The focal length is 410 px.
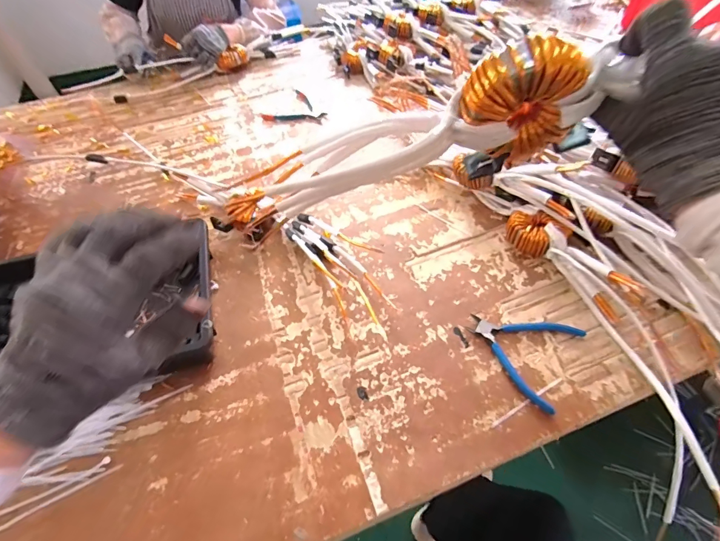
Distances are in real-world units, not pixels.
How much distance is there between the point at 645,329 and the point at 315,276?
0.46 metres

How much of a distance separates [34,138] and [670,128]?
118.9cm

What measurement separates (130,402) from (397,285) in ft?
1.27

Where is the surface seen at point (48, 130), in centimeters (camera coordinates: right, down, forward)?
(-73.6, -33.0, 95.8)

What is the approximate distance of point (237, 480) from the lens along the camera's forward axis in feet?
1.48

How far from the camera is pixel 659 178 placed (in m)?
0.26

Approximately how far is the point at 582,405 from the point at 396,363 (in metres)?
0.23

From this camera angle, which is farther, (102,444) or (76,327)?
(102,444)

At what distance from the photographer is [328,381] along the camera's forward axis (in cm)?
52.0

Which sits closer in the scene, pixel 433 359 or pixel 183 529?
pixel 183 529

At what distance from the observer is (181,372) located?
1.772ft

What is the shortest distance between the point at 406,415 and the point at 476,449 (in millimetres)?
85

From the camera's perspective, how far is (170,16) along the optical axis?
1.20 metres

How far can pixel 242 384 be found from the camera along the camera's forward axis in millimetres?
525

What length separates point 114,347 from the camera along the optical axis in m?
0.24

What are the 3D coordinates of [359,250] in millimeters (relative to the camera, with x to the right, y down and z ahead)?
(-1, -32, 661)

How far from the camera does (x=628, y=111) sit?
27.5 cm

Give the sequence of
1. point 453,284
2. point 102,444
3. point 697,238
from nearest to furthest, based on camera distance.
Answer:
point 697,238 < point 102,444 < point 453,284

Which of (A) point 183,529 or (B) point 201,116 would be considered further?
(B) point 201,116

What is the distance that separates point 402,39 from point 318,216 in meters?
0.59

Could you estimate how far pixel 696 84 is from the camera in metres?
0.24

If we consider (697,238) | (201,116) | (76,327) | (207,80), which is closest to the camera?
(76,327)

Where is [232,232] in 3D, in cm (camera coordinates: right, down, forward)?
(-22.0, -6.5, 70.1)
